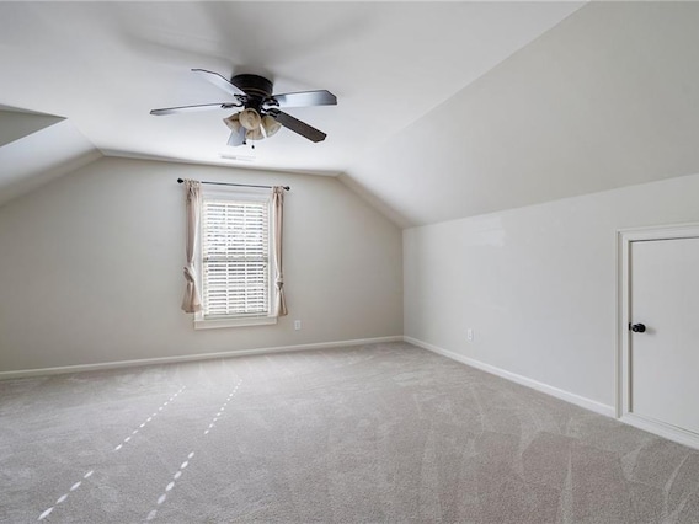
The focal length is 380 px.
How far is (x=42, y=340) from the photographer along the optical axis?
462 centimetres

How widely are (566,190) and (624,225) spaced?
0.59 metres

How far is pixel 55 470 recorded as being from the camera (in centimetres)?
253

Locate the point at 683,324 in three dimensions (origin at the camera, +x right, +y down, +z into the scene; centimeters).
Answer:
(246, 46, 271)

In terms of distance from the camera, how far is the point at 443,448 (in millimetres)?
2675

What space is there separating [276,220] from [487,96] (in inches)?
135

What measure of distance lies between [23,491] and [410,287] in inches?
194

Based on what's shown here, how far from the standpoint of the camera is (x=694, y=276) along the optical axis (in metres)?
2.65

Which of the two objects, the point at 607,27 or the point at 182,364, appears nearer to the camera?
the point at 607,27

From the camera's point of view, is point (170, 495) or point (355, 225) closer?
point (170, 495)

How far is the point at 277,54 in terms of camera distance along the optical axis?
2487 mm

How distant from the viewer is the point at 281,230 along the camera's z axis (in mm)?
5555

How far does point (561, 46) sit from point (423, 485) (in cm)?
276

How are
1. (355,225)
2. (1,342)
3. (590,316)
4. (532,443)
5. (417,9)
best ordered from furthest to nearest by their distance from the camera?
(355,225) > (1,342) > (590,316) > (532,443) > (417,9)

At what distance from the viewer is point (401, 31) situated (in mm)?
2222

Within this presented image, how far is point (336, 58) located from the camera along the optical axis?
253cm

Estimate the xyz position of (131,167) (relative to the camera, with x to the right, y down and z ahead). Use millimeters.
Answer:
(-2767, -1196, 4966)

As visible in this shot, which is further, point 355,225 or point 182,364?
point 355,225

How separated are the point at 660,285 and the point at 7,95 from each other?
17.2ft

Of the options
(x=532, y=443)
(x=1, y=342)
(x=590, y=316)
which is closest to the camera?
(x=532, y=443)

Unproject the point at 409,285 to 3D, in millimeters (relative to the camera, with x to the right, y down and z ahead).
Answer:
(986, 393, 6223)

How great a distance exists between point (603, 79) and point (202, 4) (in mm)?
2410

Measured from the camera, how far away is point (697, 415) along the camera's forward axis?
104 inches
